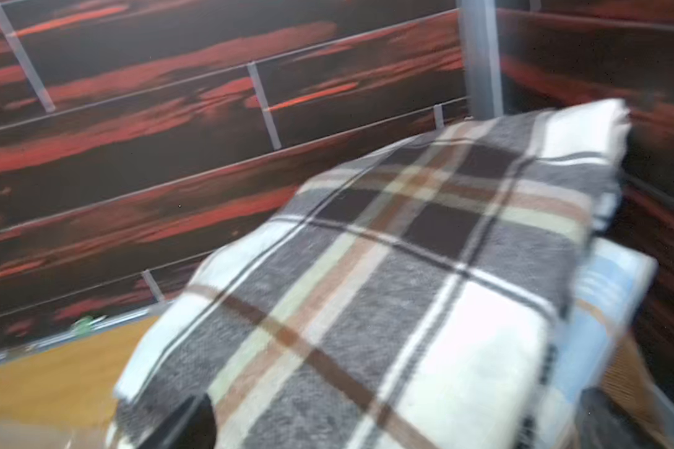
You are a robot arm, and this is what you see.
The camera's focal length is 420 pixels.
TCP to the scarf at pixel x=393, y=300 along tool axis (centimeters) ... 11.5
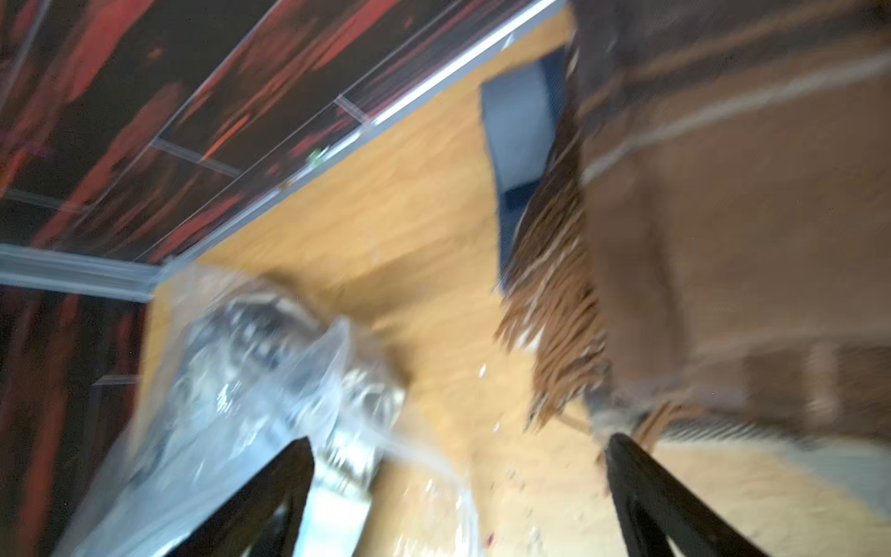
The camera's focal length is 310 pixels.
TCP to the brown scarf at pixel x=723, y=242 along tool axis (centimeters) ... 7.6
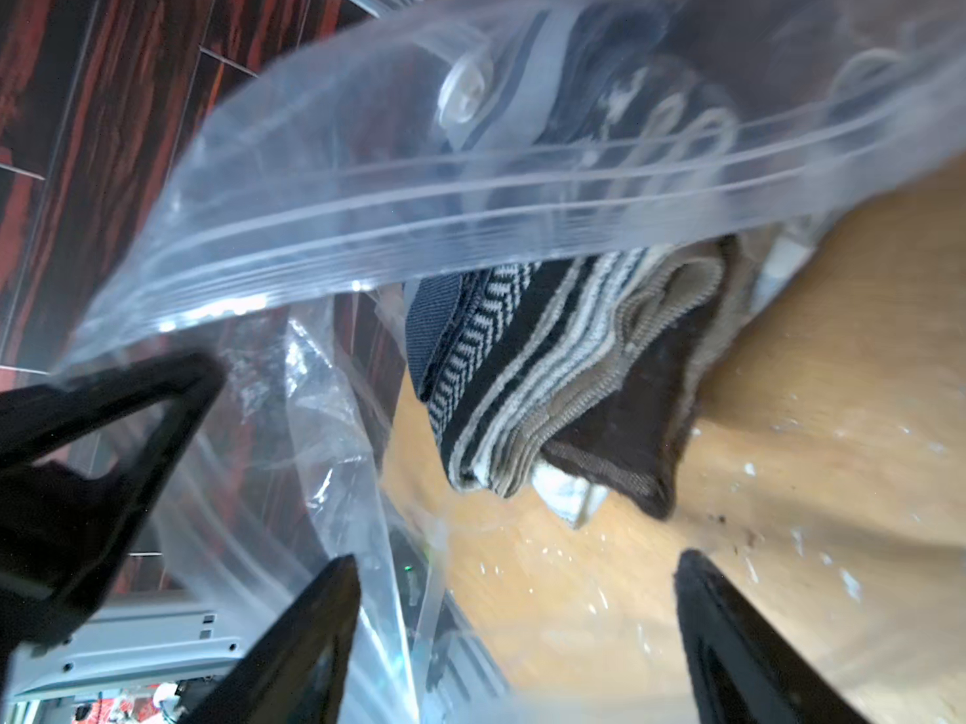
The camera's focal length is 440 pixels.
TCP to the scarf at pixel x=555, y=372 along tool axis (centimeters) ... 13.1
